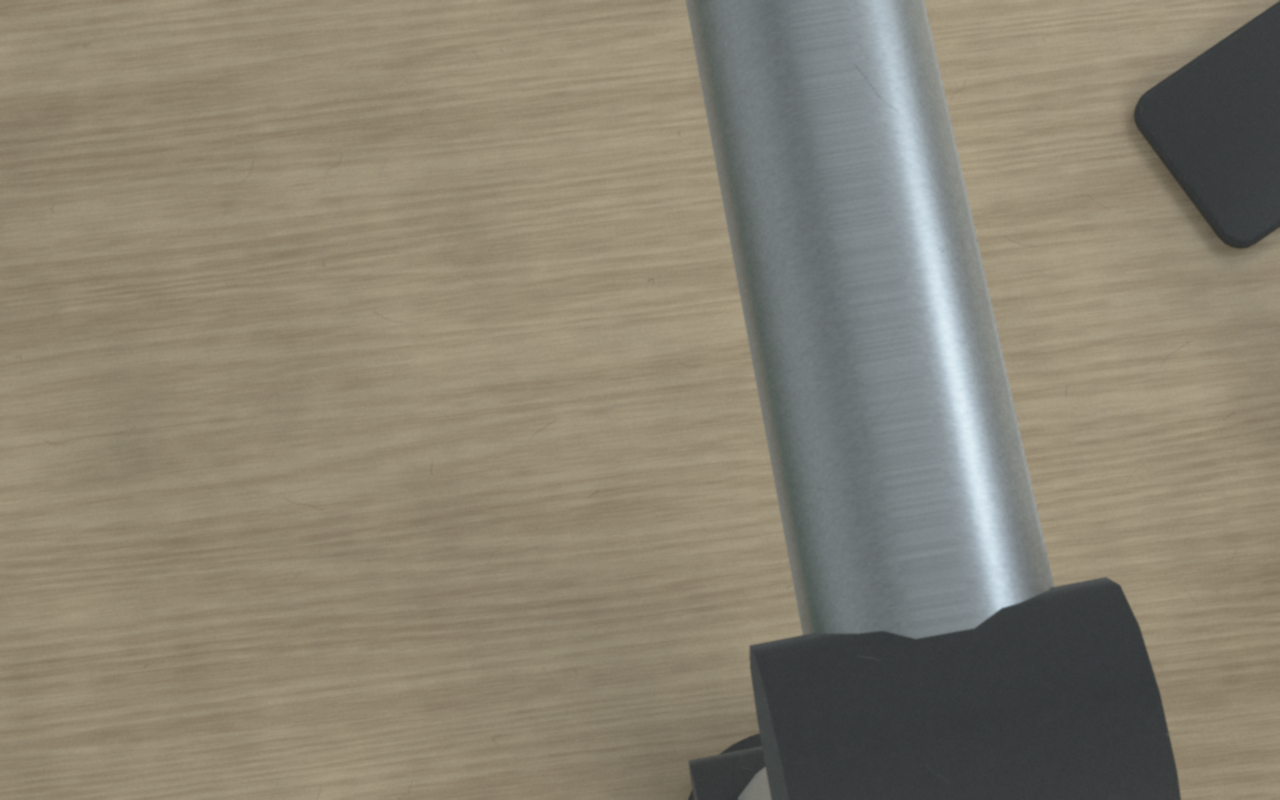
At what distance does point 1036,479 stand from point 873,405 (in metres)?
0.665

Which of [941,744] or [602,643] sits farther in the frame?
[602,643]

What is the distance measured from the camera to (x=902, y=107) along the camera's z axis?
590mm

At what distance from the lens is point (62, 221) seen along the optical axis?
1.235 meters

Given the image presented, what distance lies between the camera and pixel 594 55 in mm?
1246

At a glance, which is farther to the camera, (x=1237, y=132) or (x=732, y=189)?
(x=1237, y=132)

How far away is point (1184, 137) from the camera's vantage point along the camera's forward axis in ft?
4.041

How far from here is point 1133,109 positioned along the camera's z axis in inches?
48.91

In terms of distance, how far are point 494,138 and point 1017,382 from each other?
0.219m

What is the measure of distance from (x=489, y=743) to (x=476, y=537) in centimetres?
7.7

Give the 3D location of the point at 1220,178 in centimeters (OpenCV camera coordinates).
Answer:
(21.9, -8.4, 122.9)

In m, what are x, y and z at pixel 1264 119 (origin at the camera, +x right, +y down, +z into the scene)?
(0.236, -0.106, 1.233)

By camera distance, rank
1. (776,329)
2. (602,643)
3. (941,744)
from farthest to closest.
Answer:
1. (602,643)
2. (776,329)
3. (941,744)

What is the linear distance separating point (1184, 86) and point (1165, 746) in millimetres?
739

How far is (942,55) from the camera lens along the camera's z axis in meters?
1.246

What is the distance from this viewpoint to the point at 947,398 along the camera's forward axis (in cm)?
56.4

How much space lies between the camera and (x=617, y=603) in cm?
120.9

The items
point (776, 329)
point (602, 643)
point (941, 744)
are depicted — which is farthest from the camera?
point (602, 643)

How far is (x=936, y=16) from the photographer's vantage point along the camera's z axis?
1.249 m

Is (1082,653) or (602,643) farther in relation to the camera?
(602,643)

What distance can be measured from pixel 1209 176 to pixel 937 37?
11.6 cm

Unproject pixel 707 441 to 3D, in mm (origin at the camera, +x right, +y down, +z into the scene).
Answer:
(25, 16, 1220)

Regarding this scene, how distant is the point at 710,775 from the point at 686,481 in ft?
0.530
